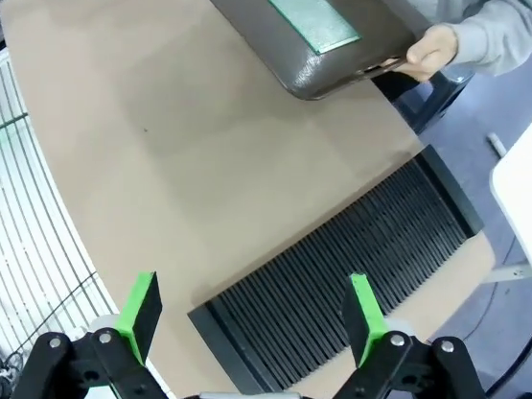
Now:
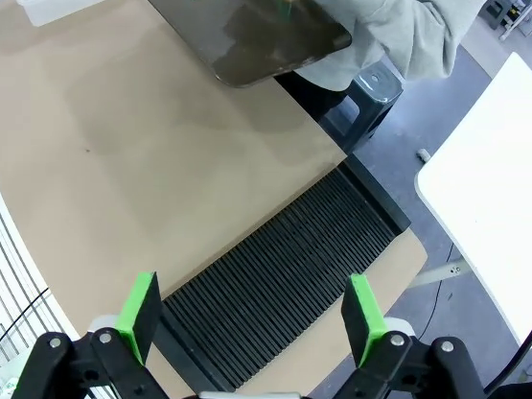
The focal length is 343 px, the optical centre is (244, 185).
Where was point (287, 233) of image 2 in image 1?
[355, 230]
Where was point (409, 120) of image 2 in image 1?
[481, 102]
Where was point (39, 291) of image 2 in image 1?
[90, 272]
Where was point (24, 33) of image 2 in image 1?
[76, 5]
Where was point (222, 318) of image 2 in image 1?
[278, 318]
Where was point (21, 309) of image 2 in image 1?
[70, 289]
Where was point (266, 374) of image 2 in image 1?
[314, 377]
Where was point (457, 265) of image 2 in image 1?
[521, 268]
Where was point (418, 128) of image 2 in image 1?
[490, 110]
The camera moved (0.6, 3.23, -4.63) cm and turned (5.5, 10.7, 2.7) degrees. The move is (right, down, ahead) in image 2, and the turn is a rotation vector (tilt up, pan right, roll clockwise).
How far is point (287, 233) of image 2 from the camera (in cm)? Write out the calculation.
Match in image 1: (355, 230)
Lens distortion: small
With the camera's turn undone = (355, 230) rotated by (-5.5, -10.7, -2.7) degrees = (291, 258)
Shift in y = 258 - 233 = 25 px
Pixels from centre = 258 - 185 = 73 px
Depth = (focal length * move down - pixels from centre * move ahead) / shift = (343 * 3.23 - 73 * (-4.63)) / 25 = (1107.89 - (-337.99)) / 25 = 1445.88 / 25 = 57.8 cm
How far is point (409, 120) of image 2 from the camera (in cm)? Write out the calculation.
Match in image 1: (481, 102)
Lens distortion: too large to triangulate
Depth by eye: about 193.9 cm
